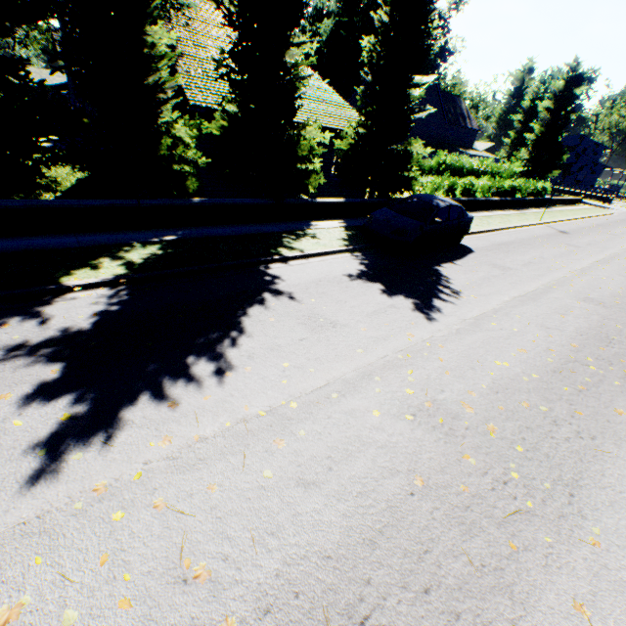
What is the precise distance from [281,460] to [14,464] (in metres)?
2.56

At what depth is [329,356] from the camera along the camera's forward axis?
5.11 m

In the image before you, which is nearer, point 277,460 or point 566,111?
point 277,460

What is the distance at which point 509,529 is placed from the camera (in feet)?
10.1

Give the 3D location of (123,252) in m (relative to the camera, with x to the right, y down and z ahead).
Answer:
(-4.49, -1.43, 7.42)

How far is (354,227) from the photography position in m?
12.5

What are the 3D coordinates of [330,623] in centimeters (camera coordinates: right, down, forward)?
(13, 230, 231)

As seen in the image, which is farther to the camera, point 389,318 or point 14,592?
point 389,318

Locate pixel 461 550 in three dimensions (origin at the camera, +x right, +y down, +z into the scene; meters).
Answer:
(1.35, 2.17, 2.86)

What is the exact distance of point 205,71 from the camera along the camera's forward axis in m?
12.8

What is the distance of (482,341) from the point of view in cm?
616

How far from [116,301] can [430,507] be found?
5.87 m

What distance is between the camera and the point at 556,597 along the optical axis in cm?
264

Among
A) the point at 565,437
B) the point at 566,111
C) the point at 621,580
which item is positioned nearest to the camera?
the point at 621,580

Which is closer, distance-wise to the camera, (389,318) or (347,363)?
(347,363)

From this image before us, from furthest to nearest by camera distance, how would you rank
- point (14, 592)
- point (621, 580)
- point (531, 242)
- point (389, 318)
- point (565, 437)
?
point (531, 242) → point (389, 318) → point (565, 437) → point (621, 580) → point (14, 592)

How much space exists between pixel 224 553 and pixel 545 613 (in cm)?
266

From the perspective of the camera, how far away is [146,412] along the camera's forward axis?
372cm

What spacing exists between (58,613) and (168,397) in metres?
2.05

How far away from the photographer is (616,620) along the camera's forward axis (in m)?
2.56

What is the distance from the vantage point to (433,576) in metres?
2.66

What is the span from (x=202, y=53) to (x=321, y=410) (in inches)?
628

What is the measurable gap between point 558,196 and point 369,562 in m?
55.9
